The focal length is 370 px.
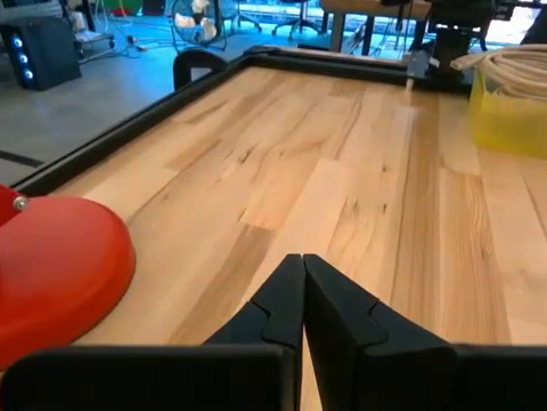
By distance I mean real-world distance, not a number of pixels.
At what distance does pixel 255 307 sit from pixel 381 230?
0.900 ft

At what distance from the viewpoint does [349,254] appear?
0.300m

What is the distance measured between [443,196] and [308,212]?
0.144 metres

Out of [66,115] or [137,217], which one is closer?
[137,217]

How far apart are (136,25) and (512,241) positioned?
549.3 centimetres

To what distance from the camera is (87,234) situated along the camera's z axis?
269mm

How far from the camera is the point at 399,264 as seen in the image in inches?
11.49

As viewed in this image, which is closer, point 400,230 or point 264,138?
point 400,230

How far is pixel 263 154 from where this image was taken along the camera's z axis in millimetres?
438

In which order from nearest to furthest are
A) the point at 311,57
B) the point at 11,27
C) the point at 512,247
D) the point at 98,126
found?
the point at 512,247, the point at 311,57, the point at 98,126, the point at 11,27

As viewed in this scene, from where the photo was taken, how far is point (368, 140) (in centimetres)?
47.6

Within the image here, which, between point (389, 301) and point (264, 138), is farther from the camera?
point (264, 138)

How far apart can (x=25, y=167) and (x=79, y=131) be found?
1.626 feet

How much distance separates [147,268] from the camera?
280 mm

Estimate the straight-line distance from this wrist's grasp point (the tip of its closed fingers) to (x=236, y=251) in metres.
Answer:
0.194

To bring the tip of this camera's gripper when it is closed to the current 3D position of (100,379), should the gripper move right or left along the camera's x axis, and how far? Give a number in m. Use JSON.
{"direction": "left", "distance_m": 0.026}

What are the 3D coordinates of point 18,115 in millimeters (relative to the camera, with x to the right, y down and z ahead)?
(-1857, -651, 2653)

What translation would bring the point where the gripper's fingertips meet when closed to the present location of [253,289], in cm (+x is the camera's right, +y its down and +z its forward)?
(-2.4, 4.0, 15.7)

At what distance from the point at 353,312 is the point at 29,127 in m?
3.006

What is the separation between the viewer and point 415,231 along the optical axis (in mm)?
327

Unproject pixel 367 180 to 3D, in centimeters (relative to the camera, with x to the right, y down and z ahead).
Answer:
(10.0, -2.6, 39.5)

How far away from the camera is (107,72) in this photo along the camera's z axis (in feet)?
11.509

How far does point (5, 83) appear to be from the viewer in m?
3.185

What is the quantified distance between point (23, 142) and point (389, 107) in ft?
8.181

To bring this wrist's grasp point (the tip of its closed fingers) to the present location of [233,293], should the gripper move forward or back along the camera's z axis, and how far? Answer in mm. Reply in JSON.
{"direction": "forward", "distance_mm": 153}

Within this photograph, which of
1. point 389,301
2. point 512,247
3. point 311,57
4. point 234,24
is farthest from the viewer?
point 234,24

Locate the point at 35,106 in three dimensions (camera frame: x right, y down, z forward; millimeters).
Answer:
(-1829, -757, 2804)
